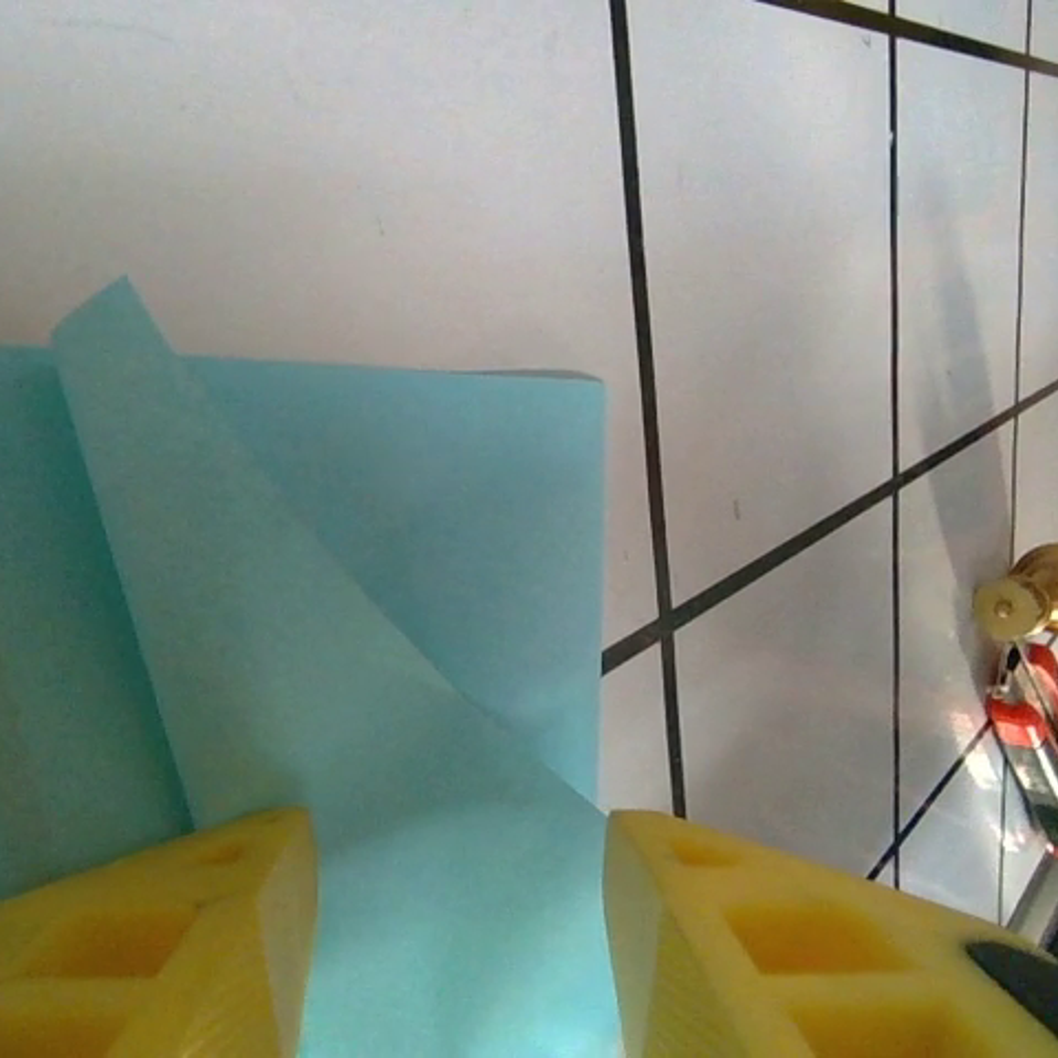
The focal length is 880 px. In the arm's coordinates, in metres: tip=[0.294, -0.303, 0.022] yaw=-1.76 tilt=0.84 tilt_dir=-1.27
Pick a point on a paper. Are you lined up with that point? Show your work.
Paper: pixel (358, 574)
Where the gripper would land if it went straight down: (397, 824)
Error right in the picture ~ -0.002 m
Error up in the picture ~ 0.029 m
Picture right, in the arm's axes = (cos(yaw), sin(yaw)) = (cos(-1.76), sin(-1.76)) = (-0.188, -0.982)
Picture up, in the arm's axes = (-sin(yaw), cos(yaw)) = (0.982, -0.188)
Move = error right * picture right + error up * picture up = -0.002 * (-0.188, -0.982) + 0.029 * (0.982, -0.188) = (0.029, -0.003) m
Target = tip + move = (0.294, -0.303) + (0.029, -0.003) = (0.323, -0.306) m
Distance to move = sqrt(0.029**2 + (-0.003)**2) = 0.029 m
Lined up (within 0.02 m)? 0.029 >= 0.02, so no
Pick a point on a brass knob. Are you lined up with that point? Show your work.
Brass knob: pixel (1041, 591)
Where the gripper would land if it went straight down: (397, 824)
Error right in the picture ~ 0.237 m
Error up in the picture ~ 0.002 m
Picture right, in the arm's axes = (cos(yaw), sin(yaw)) = (cos(-1.76), sin(-1.76)) = (-0.188, -0.982)
Picture up, in the arm's axes = (-sin(yaw), cos(yaw)) = (0.982, -0.188)
Move = error right * picture right + error up * picture up = 0.237 * (-0.188, -0.982) + 0.002 * (0.982, -0.188) = (-0.043, -0.233) m
Target = tip + move = (0.294, -0.303) + (-0.043, -0.233) = (0.251, -0.536) m
Distance to move = sqrt((-0.043)**2 + (-0.233)**2) = 0.237 m
Lined up (within 0.02 m)? 0.237 >= 0.02, so no
